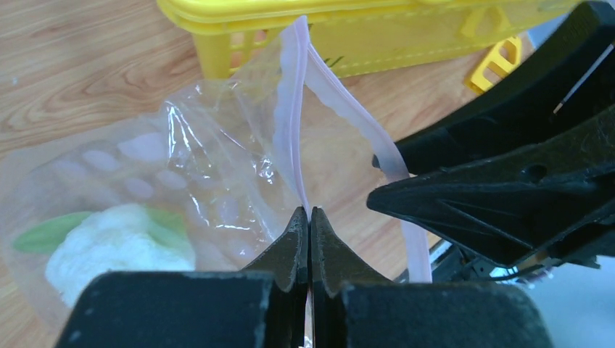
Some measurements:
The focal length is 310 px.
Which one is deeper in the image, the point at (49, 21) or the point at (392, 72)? point at (392, 72)
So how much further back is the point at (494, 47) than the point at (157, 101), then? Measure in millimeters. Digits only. 149
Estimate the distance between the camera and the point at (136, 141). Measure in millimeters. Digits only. 327
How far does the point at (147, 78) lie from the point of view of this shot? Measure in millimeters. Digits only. 337
